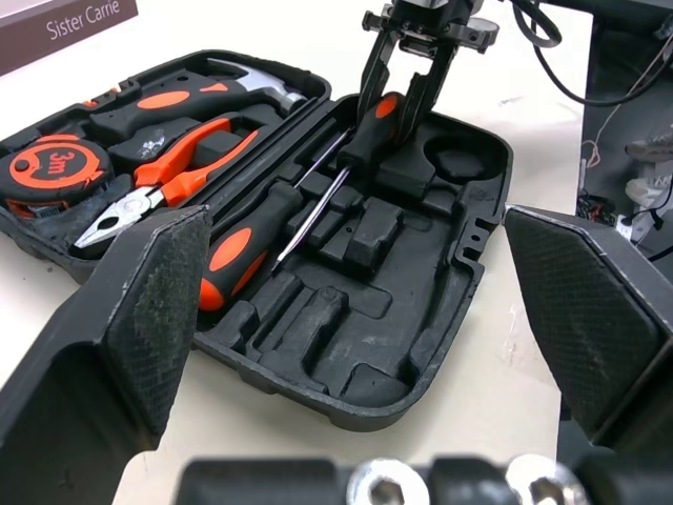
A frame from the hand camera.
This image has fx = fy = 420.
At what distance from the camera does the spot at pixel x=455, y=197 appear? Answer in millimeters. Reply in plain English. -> Measured from the camera, the spot at pixel x=455, y=197 is 277 millimeters away.
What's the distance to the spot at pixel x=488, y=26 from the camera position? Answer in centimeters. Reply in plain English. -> Looking through the camera, the spot at pixel x=488, y=26 is about 24.7 centimeters away.
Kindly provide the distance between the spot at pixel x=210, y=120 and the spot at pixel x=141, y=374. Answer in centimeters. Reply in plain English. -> A string stretched from the spot at pixel x=210, y=120 to the spot at pixel x=141, y=374 would measure 26.0 centimeters.
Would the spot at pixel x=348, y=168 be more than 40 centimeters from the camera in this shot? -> No.
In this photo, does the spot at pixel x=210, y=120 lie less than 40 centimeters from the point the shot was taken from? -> Yes.
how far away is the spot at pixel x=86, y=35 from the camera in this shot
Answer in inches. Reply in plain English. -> The spot at pixel x=86, y=35 appears at a camera distance of 17.6 inches.
